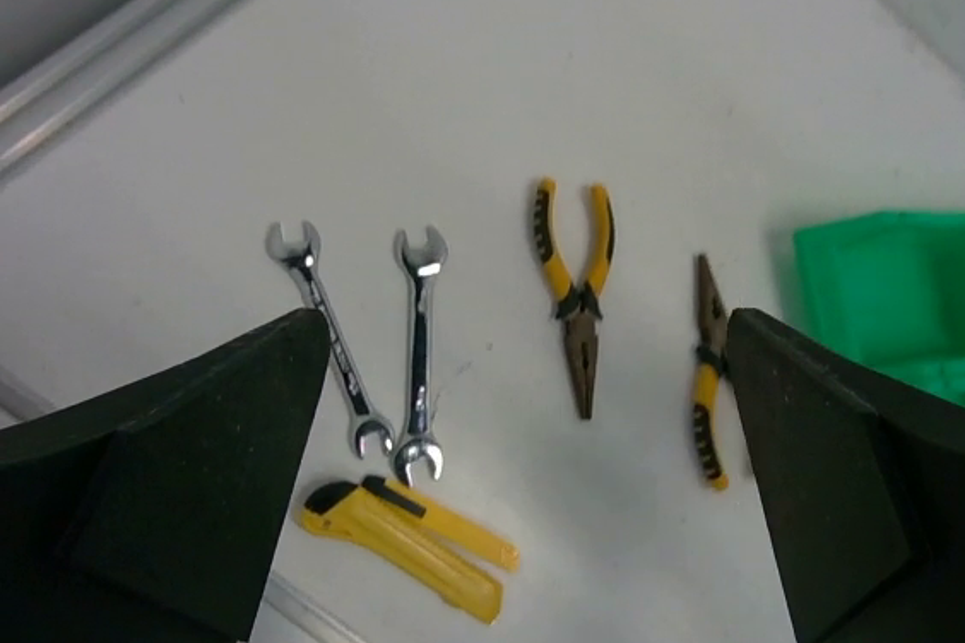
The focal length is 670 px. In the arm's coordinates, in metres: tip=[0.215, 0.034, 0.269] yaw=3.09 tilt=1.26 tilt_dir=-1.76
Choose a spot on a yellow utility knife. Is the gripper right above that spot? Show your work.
Yellow utility knife: at (404, 551)
Where the gripper would land: (365, 425)
Error right in the picture ≈ 0.026 m
Error up in the picture ≈ -0.068 m
Picture right, in the arm's axes = (cos(yaw), sin(yaw)) = (cos(3.09), sin(3.09)) = (-0.999, 0.052)
Picture up, in the arm's axes = (-sin(yaw), cos(yaw)) = (-0.052, -0.999)
Move = error right × picture right + error up × picture up = 0.026 × (-0.999, 0.052) + (-0.068) × (-0.052, -0.999) = (-0.022, 0.069) m
Target = tip + move = (0.215, 0.034) + (-0.022, 0.069) = (0.193, 0.103) m
Length of the move = √((-0.022)² + 0.069²) = 0.072 m
Lined up (within 0.02 m)? 0.072 ≥ 0.02, so no
